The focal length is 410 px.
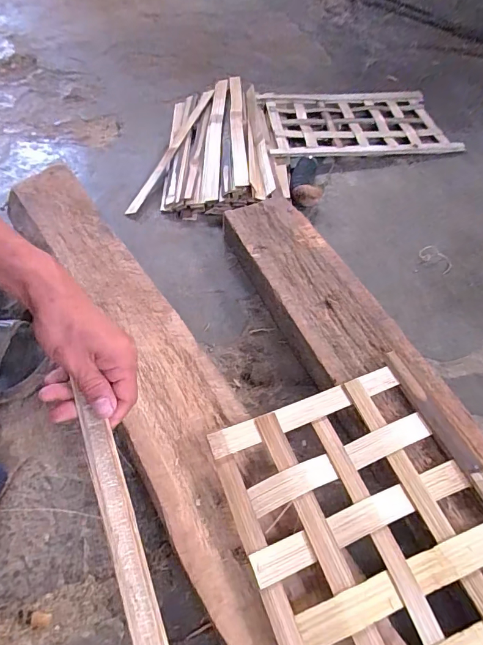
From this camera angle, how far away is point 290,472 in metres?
0.37

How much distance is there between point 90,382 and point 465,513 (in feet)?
1.12

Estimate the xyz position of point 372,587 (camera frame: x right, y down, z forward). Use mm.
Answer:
(102, 206, 318)

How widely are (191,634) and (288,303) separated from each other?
0.35 metres

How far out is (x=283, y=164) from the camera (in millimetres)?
742

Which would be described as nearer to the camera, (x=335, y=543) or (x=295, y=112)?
(x=335, y=543)

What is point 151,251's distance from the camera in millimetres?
655

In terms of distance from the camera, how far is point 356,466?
379 mm

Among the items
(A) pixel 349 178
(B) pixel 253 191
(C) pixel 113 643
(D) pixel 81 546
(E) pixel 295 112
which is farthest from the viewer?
(E) pixel 295 112

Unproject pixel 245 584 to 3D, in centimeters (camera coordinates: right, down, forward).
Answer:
(0.3, 21.1, 33.1)

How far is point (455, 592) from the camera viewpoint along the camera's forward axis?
1.158ft

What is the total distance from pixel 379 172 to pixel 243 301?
1.288 ft

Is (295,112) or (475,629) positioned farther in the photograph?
(295,112)

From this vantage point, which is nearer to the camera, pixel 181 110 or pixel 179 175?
pixel 179 175

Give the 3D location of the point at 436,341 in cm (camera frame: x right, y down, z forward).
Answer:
(25.1, 2.5, 52.9)

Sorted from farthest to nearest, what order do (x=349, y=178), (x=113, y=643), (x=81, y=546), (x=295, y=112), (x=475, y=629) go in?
(x=295, y=112) > (x=349, y=178) > (x=81, y=546) > (x=113, y=643) > (x=475, y=629)

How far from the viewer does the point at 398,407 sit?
421 millimetres

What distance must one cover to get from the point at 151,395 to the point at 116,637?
211 millimetres

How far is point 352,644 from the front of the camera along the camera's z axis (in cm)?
30.1

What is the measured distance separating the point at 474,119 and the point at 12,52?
1.29 m

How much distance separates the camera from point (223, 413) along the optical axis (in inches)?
16.60

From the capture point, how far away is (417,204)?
0.70 metres

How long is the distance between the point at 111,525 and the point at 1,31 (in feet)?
5.89
